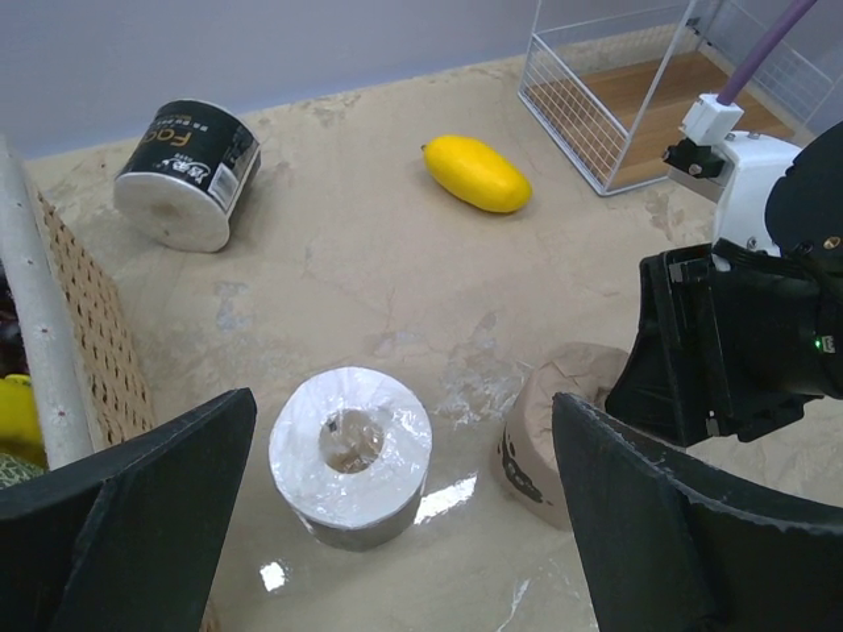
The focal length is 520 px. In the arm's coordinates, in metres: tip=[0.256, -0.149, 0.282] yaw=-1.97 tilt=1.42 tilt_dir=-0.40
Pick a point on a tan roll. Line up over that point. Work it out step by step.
Tan roll: at (584, 369)
Where the gripper would land: (398, 554)
Gap right in the image ≈ 0.116 m
Gap up in the image ≈ 0.092 m
Image right, in the arm's axes = (cos(yaw), sin(yaw)) = (cos(-1.97), sin(-1.97)) = (-0.389, -0.921)
Image up, in the arm's axes = (-sin(yaw), cos(yaw)) = (0.921, -0.389)
Move = gap right × image right + gap up × image up = 0.116 × (-0.389, -0.921) + 0.092 × (0.921, -0.389) = (0.040, -0.143) m
Target = tip + move = (0.256, -0.149) + (0.040, -0.143) = (0.296, -0.292) m
Length of the move = √(0.040² + (-0.143)²) = 0.148 m
Lined up to begin with (within 0.02 m)? 0.148 ≥ 0.02, so no
